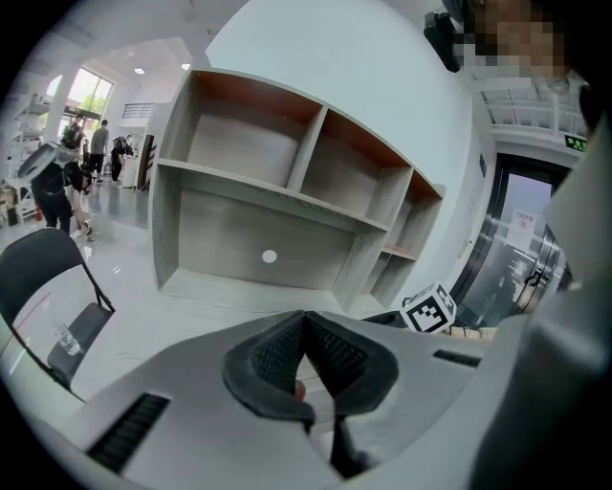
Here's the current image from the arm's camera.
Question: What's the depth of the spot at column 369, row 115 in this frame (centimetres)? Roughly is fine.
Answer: 37 cm

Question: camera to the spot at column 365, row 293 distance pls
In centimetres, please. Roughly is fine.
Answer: 69 cm

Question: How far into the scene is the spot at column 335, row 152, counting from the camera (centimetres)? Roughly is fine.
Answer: 40 cm

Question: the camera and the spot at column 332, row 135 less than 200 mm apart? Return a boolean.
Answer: False

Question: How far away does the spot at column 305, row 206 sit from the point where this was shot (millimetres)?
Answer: 430 mm

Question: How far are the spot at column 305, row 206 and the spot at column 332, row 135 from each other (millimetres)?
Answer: 228 mm

